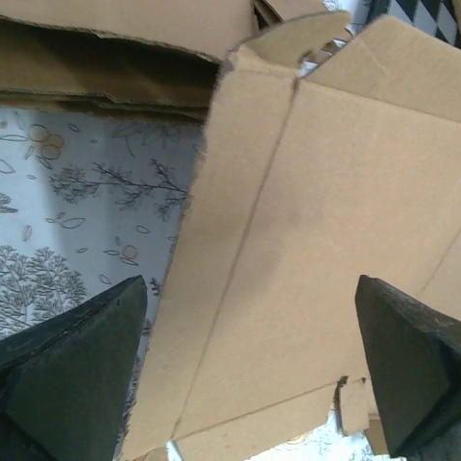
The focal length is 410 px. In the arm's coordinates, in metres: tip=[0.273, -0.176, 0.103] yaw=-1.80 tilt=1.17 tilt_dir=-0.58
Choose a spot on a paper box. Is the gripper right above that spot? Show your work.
Paper box: pixel (395, 167)
Going straight down, the gripper lands at: (220, 288)
Gap right in the picture: about 0.062 m
Gap up in the picture: about 0.054 m
Picture right, in the arm's axes = (cos(yaw), sin(yaw)) = (cos(-1.80), sin(-1.80)) = (-0.227, -0.974)
Picture up, in the arm's axes = (-sin(yaw), cos(yaw)) = (0.974, -0.227)
Move = gap right * picture right + gap up * picture up = 0.062 * (-0.227, -0.974) + 0.054 * (0.974, -0.227) = (0.039, -0.073) m
Goal = tip + move = (0.273, -0.176) + (0.039, -0.073) = (0.312, -0.249) m
Length of the move = sqrt(0.039^2 + (-0.073)^2) = 0.083 m
Lined up (within 0.02 m)? 0.083 >= 0.02, so no
